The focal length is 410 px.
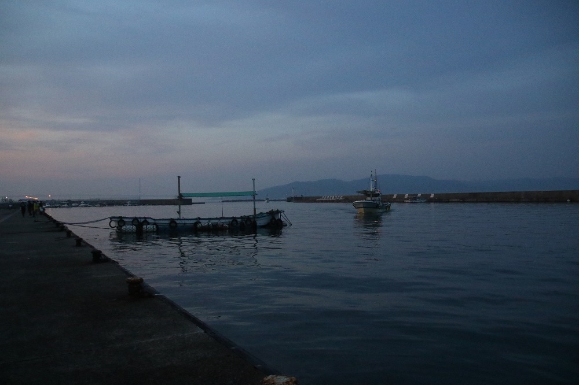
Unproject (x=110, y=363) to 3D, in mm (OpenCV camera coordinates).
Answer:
(-2178, 2086, 5031)

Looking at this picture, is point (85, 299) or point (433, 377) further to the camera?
point (85, 299)

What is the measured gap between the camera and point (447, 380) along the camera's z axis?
21.0ft

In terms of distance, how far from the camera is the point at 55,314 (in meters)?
7.23

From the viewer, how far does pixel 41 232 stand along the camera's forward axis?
25234 mm

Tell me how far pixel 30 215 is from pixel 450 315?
55.4 metres

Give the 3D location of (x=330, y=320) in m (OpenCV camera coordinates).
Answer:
(0.93, 2.88, 9.28)

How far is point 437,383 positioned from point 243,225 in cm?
3017

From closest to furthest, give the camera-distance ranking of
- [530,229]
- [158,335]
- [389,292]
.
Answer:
[158,335], [389,292], [530,229]

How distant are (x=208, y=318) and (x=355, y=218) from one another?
44.0m

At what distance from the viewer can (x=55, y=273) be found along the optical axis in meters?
11.3

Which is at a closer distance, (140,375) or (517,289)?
(140,375)

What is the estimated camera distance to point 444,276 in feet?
46.7

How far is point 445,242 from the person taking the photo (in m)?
24.3

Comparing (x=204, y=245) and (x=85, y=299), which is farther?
(x=204, y=245)

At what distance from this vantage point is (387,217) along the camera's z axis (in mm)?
54000

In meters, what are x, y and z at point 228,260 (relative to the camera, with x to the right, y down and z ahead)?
(-2.80, 3.15, 19.11)

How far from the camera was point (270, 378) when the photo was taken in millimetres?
3850

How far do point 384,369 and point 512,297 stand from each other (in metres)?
6.35

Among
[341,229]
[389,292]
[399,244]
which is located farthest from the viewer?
[341,229]

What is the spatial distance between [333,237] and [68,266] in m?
19.9

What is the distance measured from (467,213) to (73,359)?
57919 mm

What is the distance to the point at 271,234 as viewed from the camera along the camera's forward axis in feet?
109
